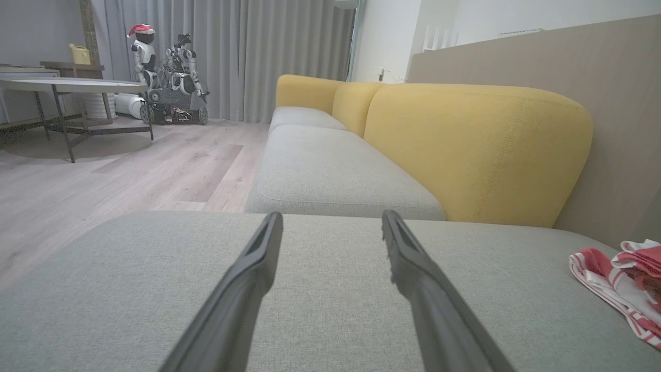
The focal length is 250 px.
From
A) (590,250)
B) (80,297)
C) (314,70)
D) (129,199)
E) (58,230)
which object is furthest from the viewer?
(314,70)

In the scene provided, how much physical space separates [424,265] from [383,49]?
258.0 cm

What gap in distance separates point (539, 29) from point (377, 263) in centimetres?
142.8

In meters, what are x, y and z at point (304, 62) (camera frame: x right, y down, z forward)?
(-0.356, -1.838, 3.402)

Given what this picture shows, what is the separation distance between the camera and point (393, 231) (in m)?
0.090

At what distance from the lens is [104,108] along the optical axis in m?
2.465

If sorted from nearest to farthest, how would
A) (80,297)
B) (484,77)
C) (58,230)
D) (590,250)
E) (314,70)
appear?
(80,297)
(590,250)
(58,230)
(484,77)
(314,70)

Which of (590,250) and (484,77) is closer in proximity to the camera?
(590,250)

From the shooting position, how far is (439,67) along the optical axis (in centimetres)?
142.0

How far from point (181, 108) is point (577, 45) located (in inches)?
130.98

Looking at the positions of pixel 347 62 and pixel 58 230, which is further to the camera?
pixel 347 62

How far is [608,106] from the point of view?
0.633 meters

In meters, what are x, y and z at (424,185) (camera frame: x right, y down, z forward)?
(0.337, -0.044, 0.904)

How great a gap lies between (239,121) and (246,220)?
11.114 feet

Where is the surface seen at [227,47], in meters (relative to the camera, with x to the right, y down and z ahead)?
(-1.316, -1.922, 3.180)

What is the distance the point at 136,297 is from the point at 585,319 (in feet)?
1.759

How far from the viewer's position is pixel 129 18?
2853mm

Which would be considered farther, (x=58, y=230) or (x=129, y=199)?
(x=129, y=199)

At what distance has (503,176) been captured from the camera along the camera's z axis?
637 millimetres

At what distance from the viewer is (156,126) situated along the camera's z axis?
2.642 meters

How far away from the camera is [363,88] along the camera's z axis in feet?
5.878

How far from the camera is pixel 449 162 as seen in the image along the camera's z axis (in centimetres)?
78.4

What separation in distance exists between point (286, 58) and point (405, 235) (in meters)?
3.805
